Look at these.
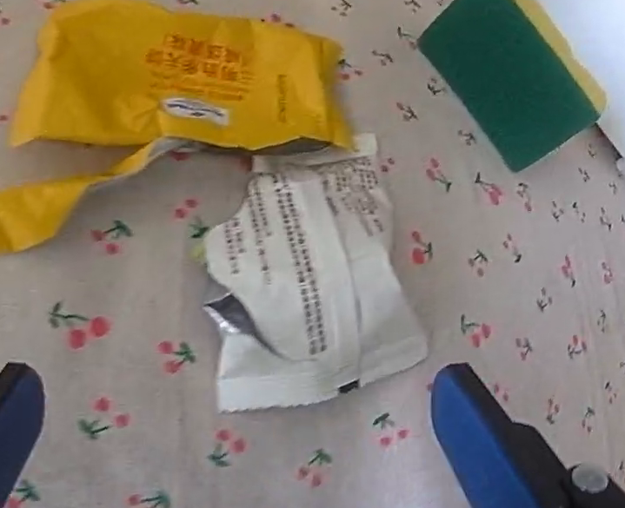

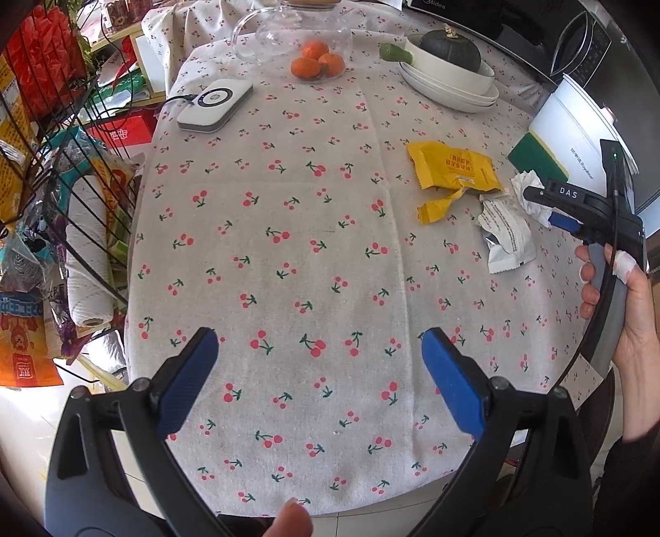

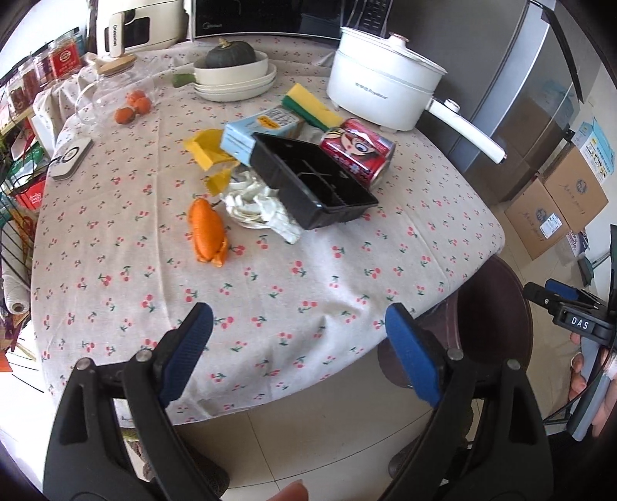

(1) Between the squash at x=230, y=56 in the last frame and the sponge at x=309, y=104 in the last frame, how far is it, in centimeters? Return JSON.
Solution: {"result_cm": 21.1}
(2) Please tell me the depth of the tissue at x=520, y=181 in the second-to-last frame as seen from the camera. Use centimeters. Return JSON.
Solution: {"result_cm": 24.0}
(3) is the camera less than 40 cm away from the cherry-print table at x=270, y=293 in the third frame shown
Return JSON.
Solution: {"result": true}
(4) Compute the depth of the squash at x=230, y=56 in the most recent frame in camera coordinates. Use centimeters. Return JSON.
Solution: {"result_cm": 32.2}
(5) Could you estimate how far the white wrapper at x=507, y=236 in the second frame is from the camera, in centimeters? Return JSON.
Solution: {"result_cm": 19.7}
